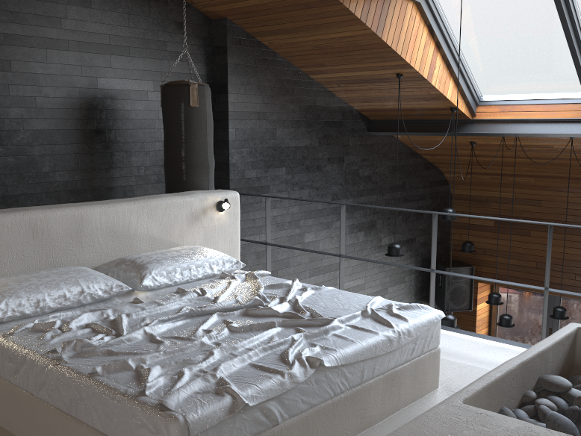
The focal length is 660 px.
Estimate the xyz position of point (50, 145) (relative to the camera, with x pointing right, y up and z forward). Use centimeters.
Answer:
(-196, 59, 545)

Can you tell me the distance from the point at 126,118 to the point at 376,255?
4.12 metres

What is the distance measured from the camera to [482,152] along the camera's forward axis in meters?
8.62

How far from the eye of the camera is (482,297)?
10.2 meters

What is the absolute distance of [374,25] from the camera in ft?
19.8

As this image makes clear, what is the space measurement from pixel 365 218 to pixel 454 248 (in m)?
2.38

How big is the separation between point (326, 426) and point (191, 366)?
64 cm

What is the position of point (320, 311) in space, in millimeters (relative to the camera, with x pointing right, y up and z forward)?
(159, -493, 3462)

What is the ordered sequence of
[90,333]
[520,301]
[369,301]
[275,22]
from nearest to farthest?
[90,333], [369,301], [275,22], [520,301]

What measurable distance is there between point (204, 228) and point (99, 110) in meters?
1.74

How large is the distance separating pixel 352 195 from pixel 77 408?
19.8 feet

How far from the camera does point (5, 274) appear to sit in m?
3.72

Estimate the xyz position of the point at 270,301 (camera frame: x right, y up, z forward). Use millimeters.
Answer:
(-107, -455, 3566)

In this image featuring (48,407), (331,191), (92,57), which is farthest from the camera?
(331,191)

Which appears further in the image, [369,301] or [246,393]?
[369,301]

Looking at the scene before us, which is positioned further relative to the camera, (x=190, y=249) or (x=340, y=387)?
(x=190, y=249)

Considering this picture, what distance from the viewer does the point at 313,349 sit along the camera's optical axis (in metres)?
2.84

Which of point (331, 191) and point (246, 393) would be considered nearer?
point (246, 393)

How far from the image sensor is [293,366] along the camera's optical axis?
264 cm

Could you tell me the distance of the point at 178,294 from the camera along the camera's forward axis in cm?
382

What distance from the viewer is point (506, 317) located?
7567 mm

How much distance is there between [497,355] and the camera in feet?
15.1

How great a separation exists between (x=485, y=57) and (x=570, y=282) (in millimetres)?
3822
